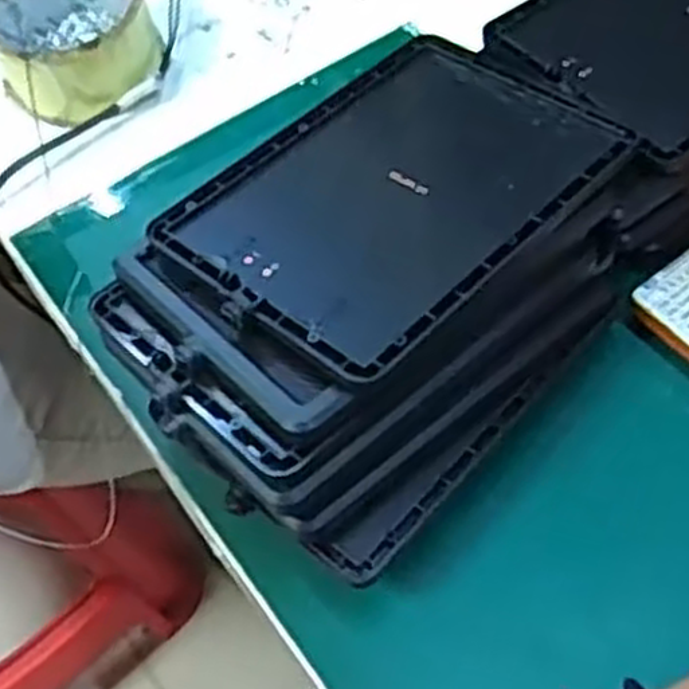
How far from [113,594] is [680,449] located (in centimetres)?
84.6

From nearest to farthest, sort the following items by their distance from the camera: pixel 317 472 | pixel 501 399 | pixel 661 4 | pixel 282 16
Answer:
1. pixel 317 472
2. pixel 501 399
3. pixel 661 4
4. pixel 282 16

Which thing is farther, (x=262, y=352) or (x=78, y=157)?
(x=78, y=157)

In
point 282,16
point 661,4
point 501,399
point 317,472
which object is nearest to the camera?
point 317,472

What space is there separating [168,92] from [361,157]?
0.193 meters

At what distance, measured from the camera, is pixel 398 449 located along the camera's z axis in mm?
363

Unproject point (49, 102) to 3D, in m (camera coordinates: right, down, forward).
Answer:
(-0.153, -0.126, 0.536)

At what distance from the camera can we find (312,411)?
337mm

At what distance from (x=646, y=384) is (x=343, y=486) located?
0.141 m

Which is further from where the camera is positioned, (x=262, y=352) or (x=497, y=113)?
(x=497, y=113)

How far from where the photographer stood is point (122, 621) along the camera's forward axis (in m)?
1.152

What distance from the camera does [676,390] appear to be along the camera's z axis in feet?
1.341

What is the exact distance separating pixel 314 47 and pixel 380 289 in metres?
0.257

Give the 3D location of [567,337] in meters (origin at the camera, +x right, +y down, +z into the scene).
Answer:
(0.089, -0.003, 0.398)

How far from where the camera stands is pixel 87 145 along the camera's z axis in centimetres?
53.3

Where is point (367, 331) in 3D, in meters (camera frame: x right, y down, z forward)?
(0.008, -0.005, 0.343)

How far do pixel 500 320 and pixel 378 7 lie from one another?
0.279 meters

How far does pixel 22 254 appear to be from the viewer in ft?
1.669

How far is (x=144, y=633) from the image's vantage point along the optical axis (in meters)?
1.175

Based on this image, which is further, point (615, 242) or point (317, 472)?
point (615, 242)

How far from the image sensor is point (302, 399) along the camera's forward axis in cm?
34.0

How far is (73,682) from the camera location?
113.2cm

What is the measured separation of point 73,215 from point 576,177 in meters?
0.259
